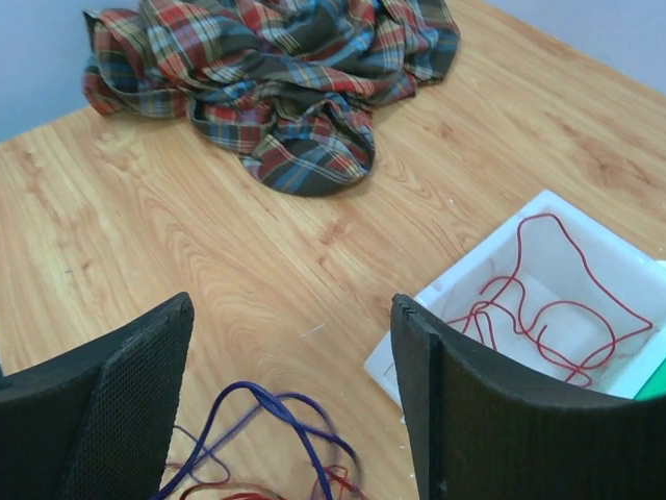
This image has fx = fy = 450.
Q: Estimate the camera's range to pixel column 66, row 450.
A: 0.069 meters
Q: In the actual world, pixel column 641, row 107 is how far from pixel column 97, row 97?
A: 0.591 meters
Q: Is pixel column 289, row 20 less than 0.22 meters out from the lens? True or false?
A: false
Q: is pixel column 405, row 363 behind pixel column 82, row 271 depth-wise
True or false?
A: false
